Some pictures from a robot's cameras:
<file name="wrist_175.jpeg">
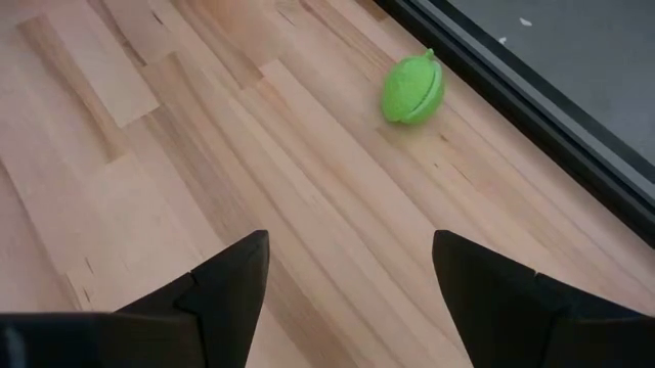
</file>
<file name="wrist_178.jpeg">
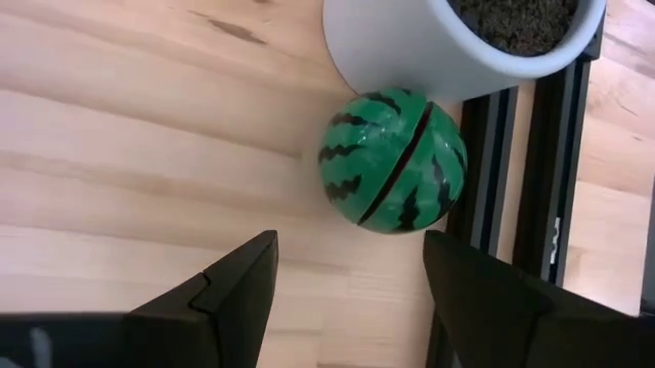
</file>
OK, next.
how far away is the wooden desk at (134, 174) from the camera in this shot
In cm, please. 14.1 cm
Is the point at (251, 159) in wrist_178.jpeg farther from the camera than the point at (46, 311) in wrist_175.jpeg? no
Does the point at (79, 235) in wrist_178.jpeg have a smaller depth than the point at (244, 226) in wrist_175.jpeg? yes
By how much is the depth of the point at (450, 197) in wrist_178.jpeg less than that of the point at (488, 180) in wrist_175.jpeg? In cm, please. 16.3 cm
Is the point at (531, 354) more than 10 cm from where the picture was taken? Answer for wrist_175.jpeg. no
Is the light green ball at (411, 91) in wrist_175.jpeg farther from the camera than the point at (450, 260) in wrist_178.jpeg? yes
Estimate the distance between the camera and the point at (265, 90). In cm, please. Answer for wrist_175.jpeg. 31.9 cm
